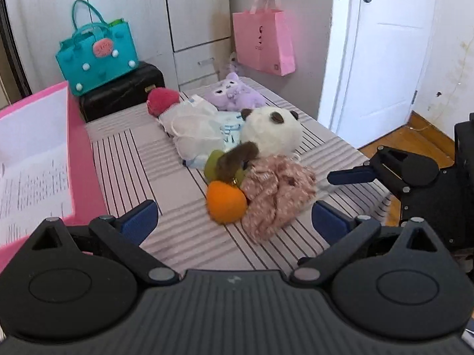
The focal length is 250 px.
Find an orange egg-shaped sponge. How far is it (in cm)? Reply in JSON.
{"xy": [226, 200], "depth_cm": 24.3}
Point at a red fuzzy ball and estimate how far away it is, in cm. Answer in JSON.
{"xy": [161, 98], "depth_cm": 41.3}
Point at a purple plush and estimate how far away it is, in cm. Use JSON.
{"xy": [234, 95], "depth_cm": 40.4}
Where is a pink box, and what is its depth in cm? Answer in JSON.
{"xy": [31, 167], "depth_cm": 31.9}
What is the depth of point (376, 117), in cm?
118.6
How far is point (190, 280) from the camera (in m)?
0.055
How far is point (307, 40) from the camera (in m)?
0.844
